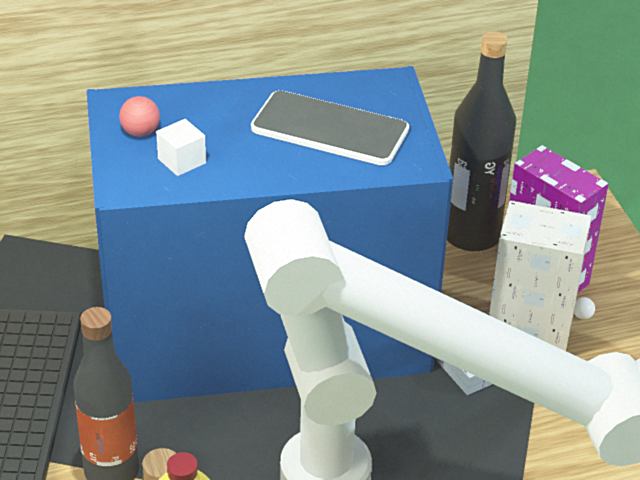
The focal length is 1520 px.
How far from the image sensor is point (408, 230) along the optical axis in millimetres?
1628

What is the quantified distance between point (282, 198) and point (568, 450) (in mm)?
442

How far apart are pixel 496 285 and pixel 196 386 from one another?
365 millimetres

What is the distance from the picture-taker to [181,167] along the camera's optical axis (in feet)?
5.198

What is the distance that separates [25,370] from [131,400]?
8.78 inches

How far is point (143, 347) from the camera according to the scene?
1681 millimetres

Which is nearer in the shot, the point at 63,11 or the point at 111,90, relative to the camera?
the point at 111,90

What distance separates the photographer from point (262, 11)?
207.8cm

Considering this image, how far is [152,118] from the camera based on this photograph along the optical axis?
1613mm

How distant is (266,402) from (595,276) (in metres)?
0.468

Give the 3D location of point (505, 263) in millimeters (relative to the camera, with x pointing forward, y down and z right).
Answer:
(1733, 27, 212)

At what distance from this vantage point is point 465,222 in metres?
1.919

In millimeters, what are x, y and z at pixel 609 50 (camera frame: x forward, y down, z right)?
(3732, -467, 713)

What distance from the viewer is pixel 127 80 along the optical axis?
6.849 ft

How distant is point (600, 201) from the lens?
180.5 centimetres

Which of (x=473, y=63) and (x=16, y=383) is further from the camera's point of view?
(x=473, y=63)

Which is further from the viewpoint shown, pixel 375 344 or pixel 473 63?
pixel 473 63
